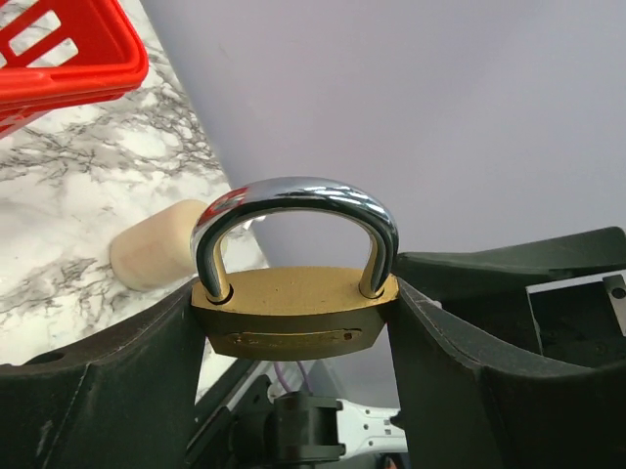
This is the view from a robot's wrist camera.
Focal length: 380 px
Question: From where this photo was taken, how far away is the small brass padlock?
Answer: Approximately 118 mm.

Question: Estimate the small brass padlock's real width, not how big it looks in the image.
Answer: Approximately 56 mm.

